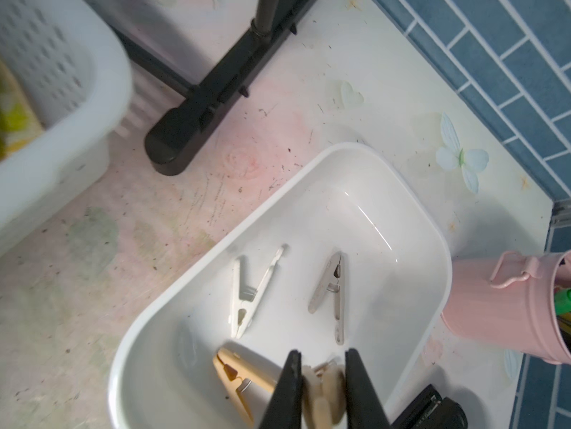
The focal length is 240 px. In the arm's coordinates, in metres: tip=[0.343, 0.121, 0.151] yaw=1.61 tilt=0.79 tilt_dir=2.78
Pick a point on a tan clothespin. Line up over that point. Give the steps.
Tan clothespin: at (324, 393)
Going straight down, the gripper lands at: (319, 360)
Offset right in the image ≈ -0.003 m
Offset up in the image ≈ -0.006 m
Image right, in the arm's axes = (cos(yaw), sin(yaw)) = (cos(1.61), sin(1.61)) = (-0.039, 0.999)
Image up, in the arm's axes = (-sin(yaw), cos(yaw)) = (-0.999, -0.039)
Move = offset right × image right + offset up × image up = -0.003 × (-0.039, 0.999) + (-0.006) × (-0.999, -0.039) = (0.006, -0.003) m
Target = tip + move = (0.343, 0.121) + (0.006, -0.003) = (0.349, 0.118) m
Length of the move = √(0.006² + (-0.003)²) = 0.007 m
Already lined up (within 0.02 m)? 0.007 < 0.02, so yes
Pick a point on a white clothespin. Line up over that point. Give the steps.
White clothespin: at (248, 304)
Going straight down, the gripper lands at: (319, 360)
Offset right in the image ≈ -0.016 m
Offset up in the image ≈ 0.013 m
Image right, in the arm's axes = (cos(yaw), sin(yaw)) = (cos(1.61), sin(1.61)) = (-0.039, 0.999)
Image up, in the arm's axes = (-sin(yaw), cos(yaw)) = (-0.999, -0.039)
Move = offset right × image right + offset up × image up = -0.016 × (-0.039, 0.999) + 0.013 × (-0.999, -0.039) = (-0.012, -0.016) m
Target = tip + move = (0.343, 0.121) + (-0.012, -0.016) = (0.331, 0.105) m
Length of the move = √((-0.012)² + (-0.016)²) = 0.02000 m
Already lined up (within 0.02 m)? 0.02000 ≥ 0.02, so no
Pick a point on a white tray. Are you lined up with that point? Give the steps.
White tray: at (343, 167)
Going straight down, the gripper lands at: (319, 360)
Offset right in the image ≈ 0.060 m
Offset up in the image ≈ 0.130 m
Image right, in the arm's axes = (cos(yaw), sin(yaw)) = (cos(1.61), sin(1.61)) = (-0.039, 0.999)
Image up, in the arm's axes = (-sin(yaw), cos(yaw)) = (-0.999, -0.039)
Move = offset right × image right + offset up × image up = 0.060 × (-0.039, 0.999) + 0.130 × (-0.999, -0.039) = (-0.132, 0.055) m
Target = tip + move = (0.343, 0.121) + (-0.132, 0.055) = (0.211, 0.176) m
Length of the move = √((-0.132)² + 0.055²) = 0.143 m
Lined up (within 0.02 m)? 0.143 ≥ 0.02, so no
